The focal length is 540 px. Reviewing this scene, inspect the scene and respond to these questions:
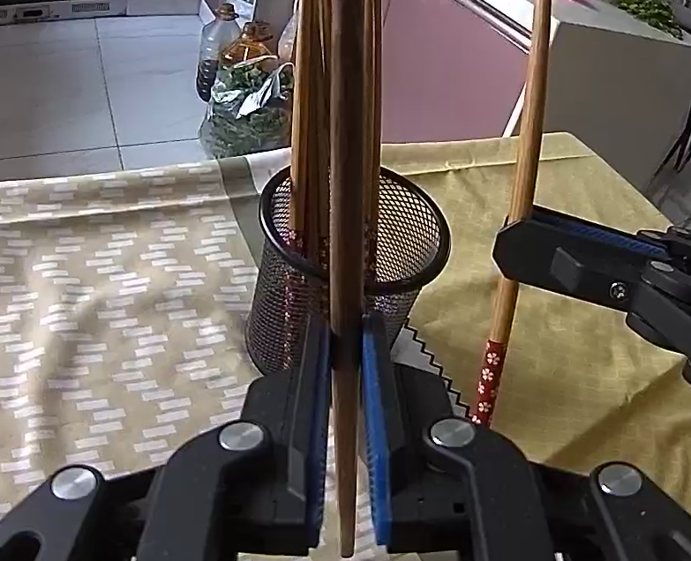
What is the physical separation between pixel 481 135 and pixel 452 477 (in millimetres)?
876

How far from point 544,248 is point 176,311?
0.22 metres

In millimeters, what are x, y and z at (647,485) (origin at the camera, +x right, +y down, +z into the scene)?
(45, 33, 69)

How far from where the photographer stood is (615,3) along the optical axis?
0.93 meters

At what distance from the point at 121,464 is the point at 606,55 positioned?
0.89 metres

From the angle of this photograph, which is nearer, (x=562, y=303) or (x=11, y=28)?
(x=562, y=303)

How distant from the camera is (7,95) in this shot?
1.55 metres

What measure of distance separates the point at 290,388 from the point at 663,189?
3.10 metres

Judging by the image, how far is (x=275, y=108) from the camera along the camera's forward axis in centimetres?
138.4

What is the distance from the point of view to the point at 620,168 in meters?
1.09

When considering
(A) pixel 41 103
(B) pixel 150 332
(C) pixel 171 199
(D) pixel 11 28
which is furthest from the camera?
(D) pixel 11 28

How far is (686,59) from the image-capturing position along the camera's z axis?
92.1 centimetres

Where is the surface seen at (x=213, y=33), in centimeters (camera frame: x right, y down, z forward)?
(-44.5, -81.1, 163.6)

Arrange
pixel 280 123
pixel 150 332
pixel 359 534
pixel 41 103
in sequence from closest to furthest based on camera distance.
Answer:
pixel 359 534 → pixel 150 332 → pixel 280 123 → pixel 41 103

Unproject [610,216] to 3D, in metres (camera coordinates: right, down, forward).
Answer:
(0.259, -0.055, 0.485)

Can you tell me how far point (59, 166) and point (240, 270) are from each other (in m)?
1.34

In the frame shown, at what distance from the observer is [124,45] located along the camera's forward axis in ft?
6.40

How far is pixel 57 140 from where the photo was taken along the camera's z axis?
1471 millimetres

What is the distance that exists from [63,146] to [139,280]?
4.629 feet

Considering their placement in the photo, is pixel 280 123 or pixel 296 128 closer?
pixel 296 128

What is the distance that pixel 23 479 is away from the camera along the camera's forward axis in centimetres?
21.3

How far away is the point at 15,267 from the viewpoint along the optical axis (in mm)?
288

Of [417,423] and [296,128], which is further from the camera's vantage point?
[296,128]
